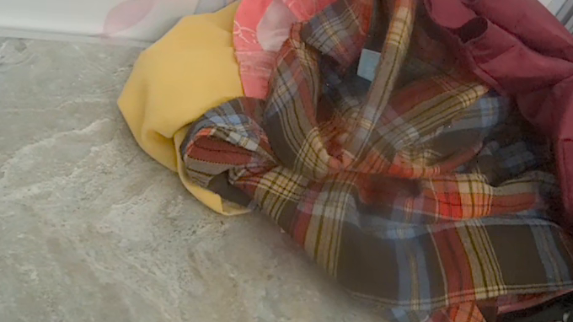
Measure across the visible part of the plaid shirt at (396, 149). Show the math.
Physical span ≈ 24.9 cm
Edges: (286, 42), (545, 293)
Span in the image = √((545 − 286)² + (293 − 42)²) = 361 px
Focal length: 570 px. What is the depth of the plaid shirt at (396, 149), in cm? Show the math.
Distance from the camera = focal length × physical span / span in the image = 570 × 24.9 / 361 = 39.3 cm
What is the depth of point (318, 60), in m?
0.410
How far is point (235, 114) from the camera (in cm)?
38.4
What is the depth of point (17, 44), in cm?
43.4
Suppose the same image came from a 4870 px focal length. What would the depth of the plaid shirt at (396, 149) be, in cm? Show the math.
Distance from the camera = focal length × physical span / span in the image = 4870 × 24.9 / 361 = 335.9 cm
